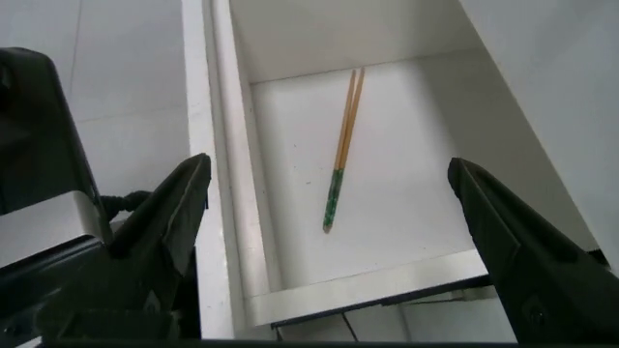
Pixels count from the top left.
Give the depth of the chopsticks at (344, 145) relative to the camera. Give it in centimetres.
40.6 cm

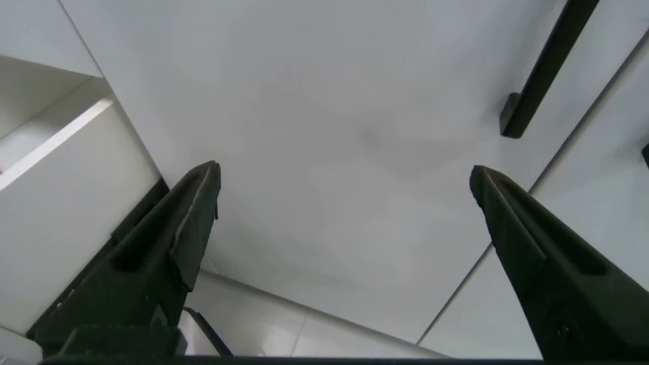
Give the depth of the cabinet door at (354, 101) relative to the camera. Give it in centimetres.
25.5 cm

